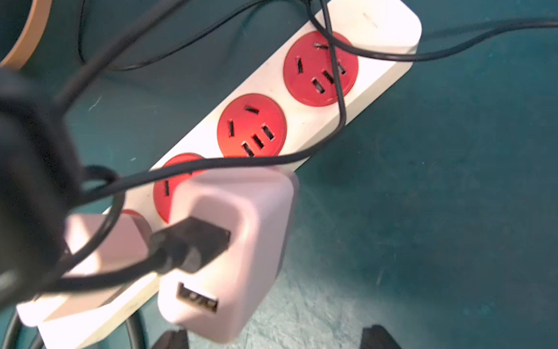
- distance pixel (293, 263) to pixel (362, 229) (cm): 4.2
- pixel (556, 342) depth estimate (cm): 15.4
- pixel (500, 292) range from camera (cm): 16.1
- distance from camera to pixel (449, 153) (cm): 17.4
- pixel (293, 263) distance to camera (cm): 18.4
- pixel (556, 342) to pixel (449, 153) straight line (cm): 9.2
